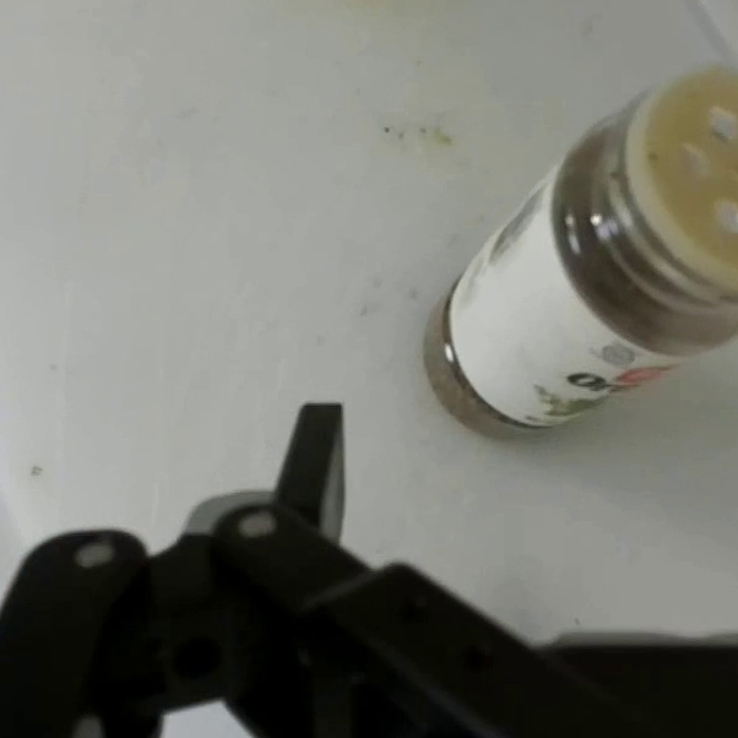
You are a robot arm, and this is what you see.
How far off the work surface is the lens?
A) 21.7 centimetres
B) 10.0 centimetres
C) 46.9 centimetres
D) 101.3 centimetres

A) 21.7 centimetres

